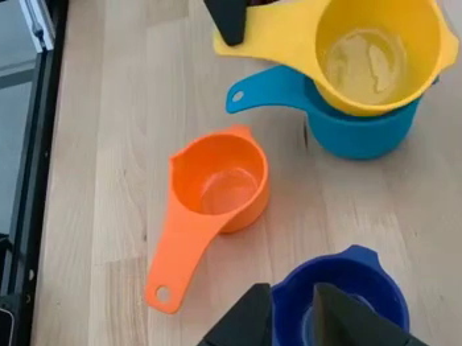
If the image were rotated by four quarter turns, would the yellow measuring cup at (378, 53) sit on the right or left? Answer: right
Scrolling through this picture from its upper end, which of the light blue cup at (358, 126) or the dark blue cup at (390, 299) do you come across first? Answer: the light blue cup
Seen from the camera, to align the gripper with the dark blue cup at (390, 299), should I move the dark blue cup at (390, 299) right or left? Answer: left
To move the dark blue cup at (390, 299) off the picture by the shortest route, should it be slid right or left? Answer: right
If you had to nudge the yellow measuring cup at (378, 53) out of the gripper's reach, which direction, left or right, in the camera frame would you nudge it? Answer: right
